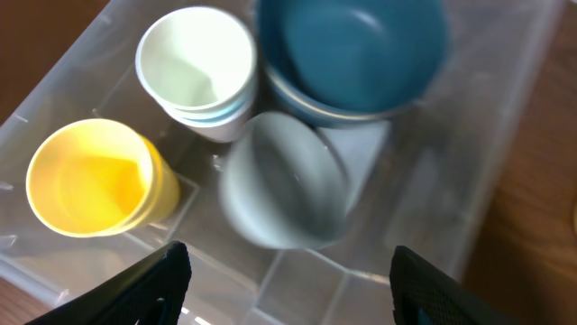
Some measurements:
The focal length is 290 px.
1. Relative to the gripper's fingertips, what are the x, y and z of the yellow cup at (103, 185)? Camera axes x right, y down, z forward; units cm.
(-15.3, -1.4, 15.0)
